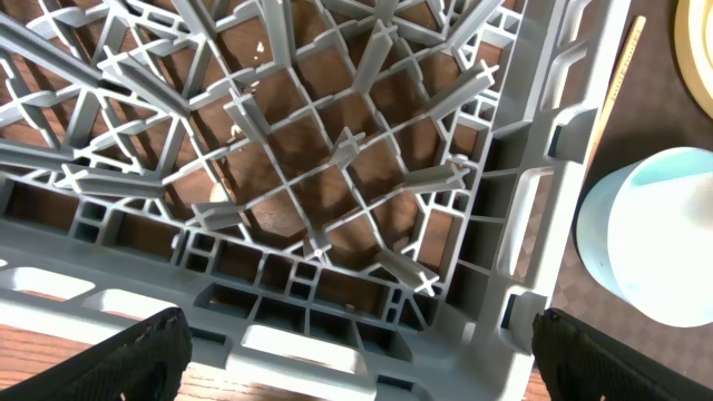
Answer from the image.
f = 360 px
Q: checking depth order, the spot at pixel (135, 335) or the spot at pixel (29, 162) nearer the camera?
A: the spot at pixel (135, 335)
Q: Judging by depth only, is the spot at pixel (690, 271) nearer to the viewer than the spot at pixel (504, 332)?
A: no
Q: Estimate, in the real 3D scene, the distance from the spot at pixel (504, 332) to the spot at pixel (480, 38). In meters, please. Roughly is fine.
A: 0.20 meters
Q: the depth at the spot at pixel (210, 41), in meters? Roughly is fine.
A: 0.23 meters
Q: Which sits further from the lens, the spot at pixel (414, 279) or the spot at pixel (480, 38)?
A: the spot at pixel (480, 38)
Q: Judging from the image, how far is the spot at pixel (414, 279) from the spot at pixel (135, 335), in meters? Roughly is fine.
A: 0.12 meters
